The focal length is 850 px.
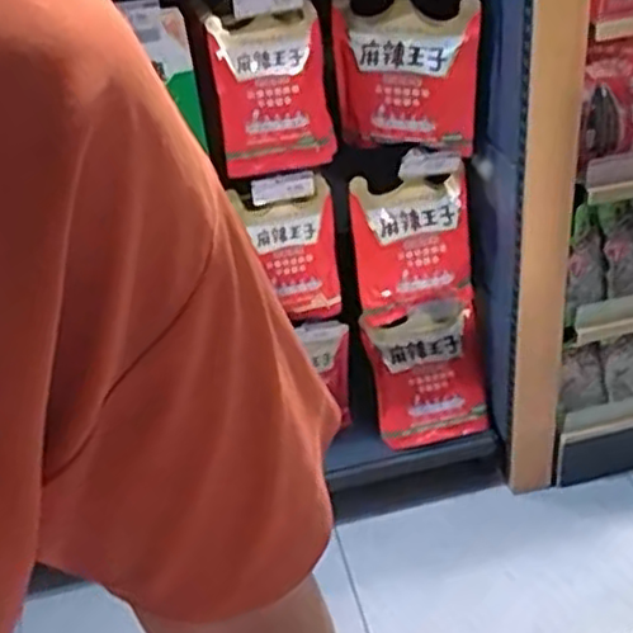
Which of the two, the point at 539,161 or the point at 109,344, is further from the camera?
the point at 539,161

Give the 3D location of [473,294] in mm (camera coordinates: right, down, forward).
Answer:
(288, -40, 1550)

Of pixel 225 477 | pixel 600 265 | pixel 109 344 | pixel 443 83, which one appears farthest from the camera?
pixel 600 265

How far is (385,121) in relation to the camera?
1.429 m

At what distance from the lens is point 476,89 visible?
1.346 meters

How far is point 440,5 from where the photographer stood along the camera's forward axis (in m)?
1.250

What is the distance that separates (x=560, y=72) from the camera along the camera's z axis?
1.214 m

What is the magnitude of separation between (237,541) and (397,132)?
1203 millimetres

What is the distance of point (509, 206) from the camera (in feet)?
4.650

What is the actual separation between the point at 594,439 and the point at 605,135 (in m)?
0.779

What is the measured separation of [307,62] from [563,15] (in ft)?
1.350

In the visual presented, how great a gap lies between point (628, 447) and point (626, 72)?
921 millimetres

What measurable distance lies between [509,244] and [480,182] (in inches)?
4.73

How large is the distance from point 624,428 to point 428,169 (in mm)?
812

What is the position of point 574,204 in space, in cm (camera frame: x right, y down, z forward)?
(43.3, -18.8, 141.3)

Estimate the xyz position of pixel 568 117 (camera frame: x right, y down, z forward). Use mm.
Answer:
(382, -301, 1268)

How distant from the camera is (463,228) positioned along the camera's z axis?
4.904ft

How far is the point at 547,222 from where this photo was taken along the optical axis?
1.417 meters

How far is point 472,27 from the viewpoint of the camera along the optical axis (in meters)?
1.270

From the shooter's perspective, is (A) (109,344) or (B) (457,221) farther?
(B) (457,221)

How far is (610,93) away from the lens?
135.0cm

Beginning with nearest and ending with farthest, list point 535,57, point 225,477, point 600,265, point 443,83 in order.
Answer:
1. point 225,477
2. point 535,57
3. point 443,83
4. point 600,265

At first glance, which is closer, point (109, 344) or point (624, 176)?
point (109, 344)
